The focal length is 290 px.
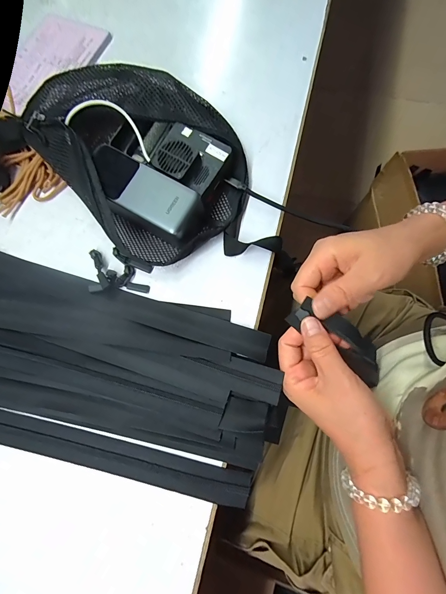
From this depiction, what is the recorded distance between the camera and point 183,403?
0.282 m

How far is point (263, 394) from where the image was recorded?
0.265 metres

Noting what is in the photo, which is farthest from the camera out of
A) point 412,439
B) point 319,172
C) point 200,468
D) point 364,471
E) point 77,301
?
point 319,172

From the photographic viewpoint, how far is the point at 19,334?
11.93 inches

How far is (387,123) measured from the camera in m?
1.432

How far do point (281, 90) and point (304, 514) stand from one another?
55.0 centimetres

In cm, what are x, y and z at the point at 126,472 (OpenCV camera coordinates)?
(-9.2, 16.8, 27.7)

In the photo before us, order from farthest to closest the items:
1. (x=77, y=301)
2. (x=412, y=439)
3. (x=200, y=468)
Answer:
(x=77, y=301) → (x=200, y=468) → (x=412, y=439)

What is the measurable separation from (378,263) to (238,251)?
14.4 cm

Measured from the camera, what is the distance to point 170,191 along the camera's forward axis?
0.975 ft

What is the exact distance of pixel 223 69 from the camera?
1.316 ft

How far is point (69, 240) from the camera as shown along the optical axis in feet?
1.121

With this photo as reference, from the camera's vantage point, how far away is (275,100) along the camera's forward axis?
1.283 ft

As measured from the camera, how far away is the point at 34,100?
33.6 cm

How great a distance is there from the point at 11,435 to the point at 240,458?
0.227m

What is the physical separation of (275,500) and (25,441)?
29.0cm

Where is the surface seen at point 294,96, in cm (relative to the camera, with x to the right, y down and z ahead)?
(9.5, -27.0, 38.8)

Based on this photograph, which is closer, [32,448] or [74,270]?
[32,448]

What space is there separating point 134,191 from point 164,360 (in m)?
0.178

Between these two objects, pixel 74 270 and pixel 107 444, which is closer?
pixel 107 444

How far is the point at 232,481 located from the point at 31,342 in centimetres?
24.7

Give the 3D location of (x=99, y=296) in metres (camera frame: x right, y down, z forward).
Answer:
(-0.135, 0.000, 0.315)
